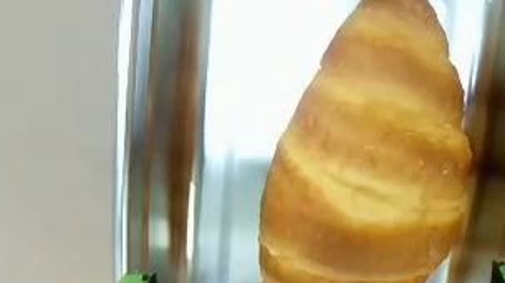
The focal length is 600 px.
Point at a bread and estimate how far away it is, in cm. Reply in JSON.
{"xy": [366, 174], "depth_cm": 17.5}
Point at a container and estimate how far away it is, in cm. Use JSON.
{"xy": [141, 121], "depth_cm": 17.4}
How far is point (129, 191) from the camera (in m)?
0.173
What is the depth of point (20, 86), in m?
0.224
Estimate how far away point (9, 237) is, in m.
0.238
